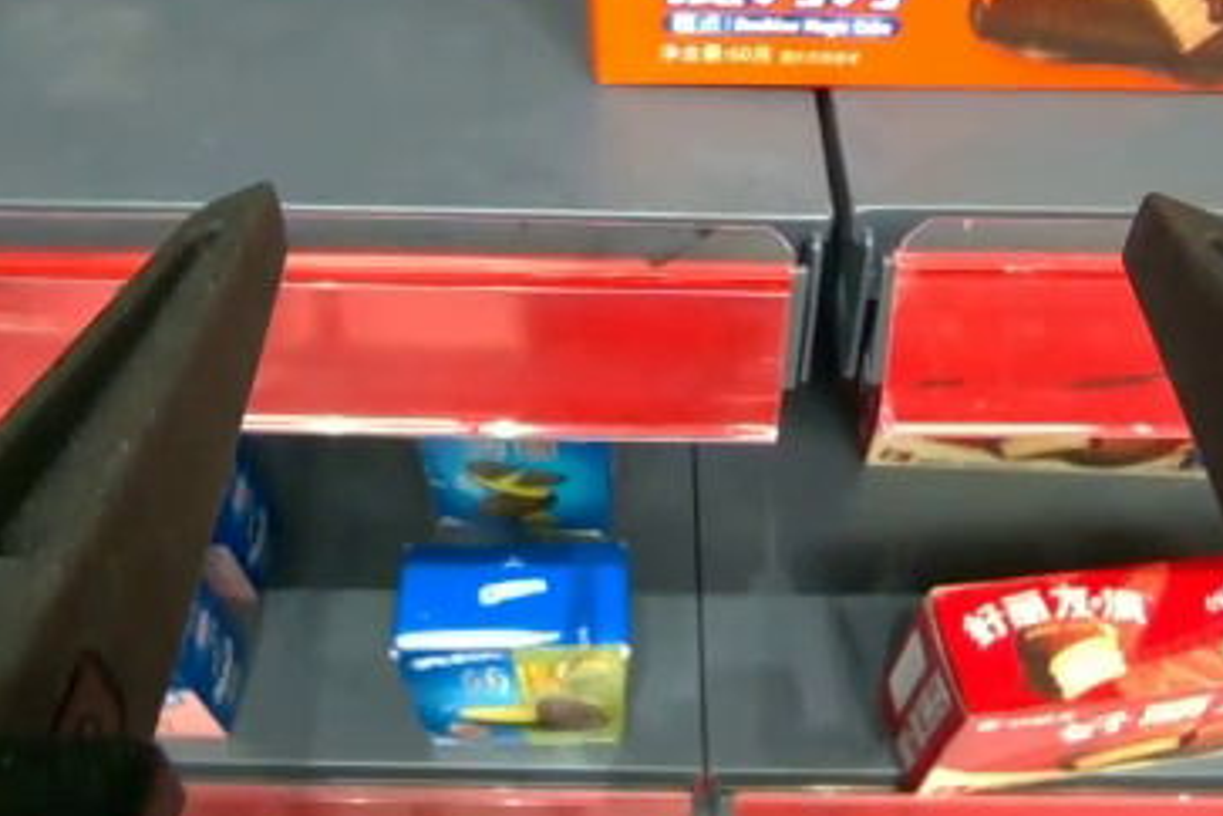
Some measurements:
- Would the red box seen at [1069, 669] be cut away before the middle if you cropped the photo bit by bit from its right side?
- Yes
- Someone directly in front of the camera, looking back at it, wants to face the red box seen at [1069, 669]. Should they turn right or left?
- Left
